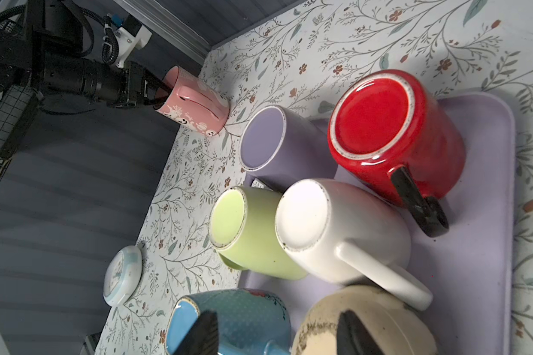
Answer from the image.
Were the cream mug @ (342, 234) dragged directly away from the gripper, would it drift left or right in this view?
right

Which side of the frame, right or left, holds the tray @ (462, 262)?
right

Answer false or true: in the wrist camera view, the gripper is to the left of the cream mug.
true

